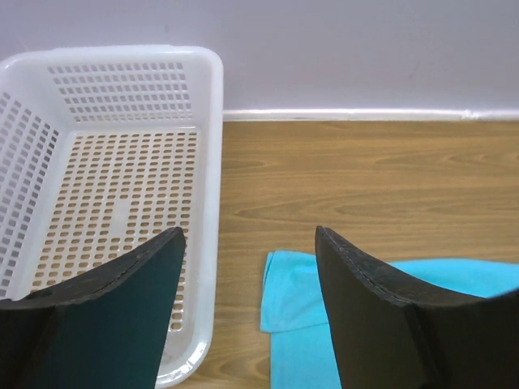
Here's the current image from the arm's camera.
When adding a border on one side to centre the white basket at column 110, row 130, which side is left without a border, right or left?
right
With x growing to the right, is centre_x minus the white basket at column 110, row 130's x greater than zero?
yes
